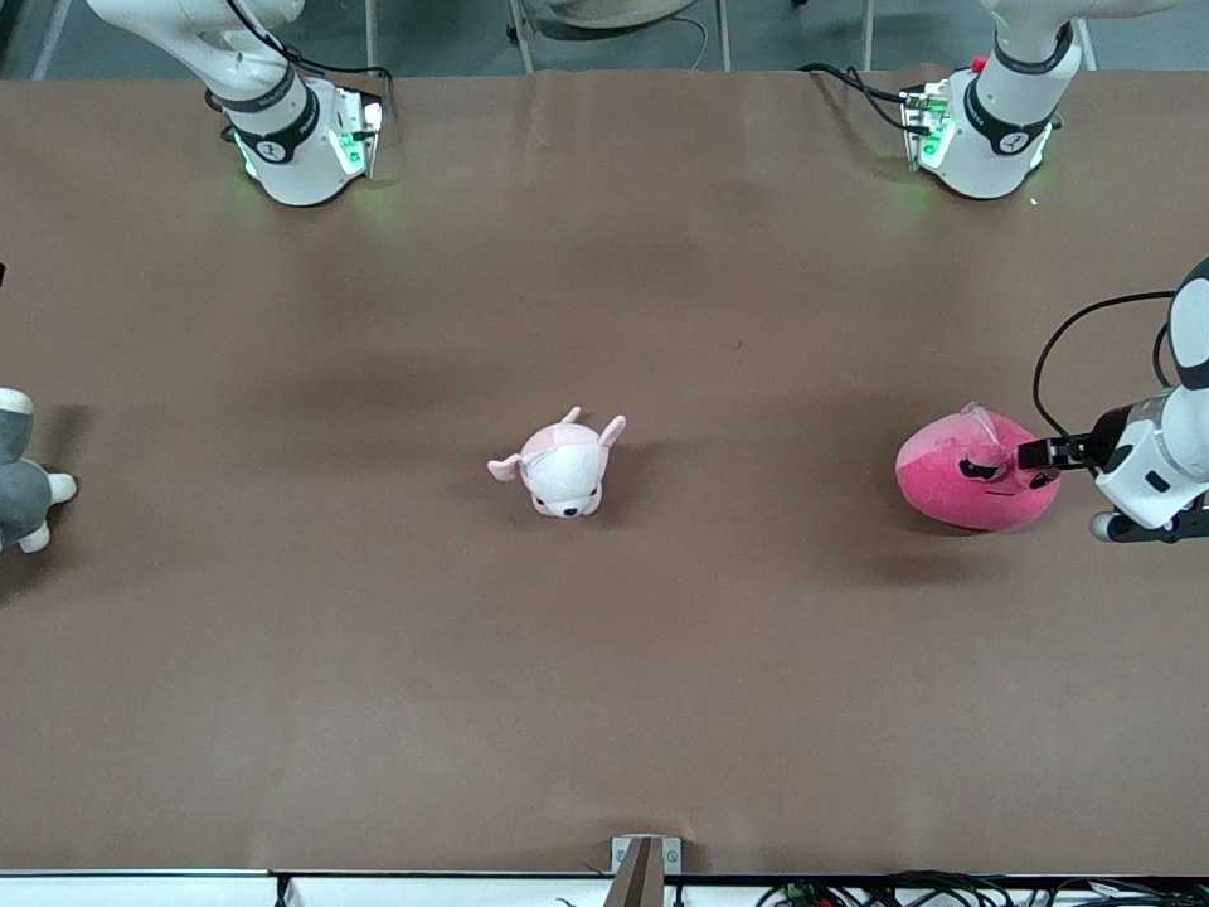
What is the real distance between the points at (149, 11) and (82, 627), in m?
0.758
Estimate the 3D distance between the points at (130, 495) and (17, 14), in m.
2.321
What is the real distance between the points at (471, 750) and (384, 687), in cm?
13.7
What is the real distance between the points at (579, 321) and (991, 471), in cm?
59.7
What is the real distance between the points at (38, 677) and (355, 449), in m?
0.476
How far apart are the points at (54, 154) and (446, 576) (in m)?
0.977
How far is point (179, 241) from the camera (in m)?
1.272
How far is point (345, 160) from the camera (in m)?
1.277
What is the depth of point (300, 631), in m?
1.062
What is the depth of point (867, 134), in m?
1.328
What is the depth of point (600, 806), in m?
0.979
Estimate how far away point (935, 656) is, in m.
1.035
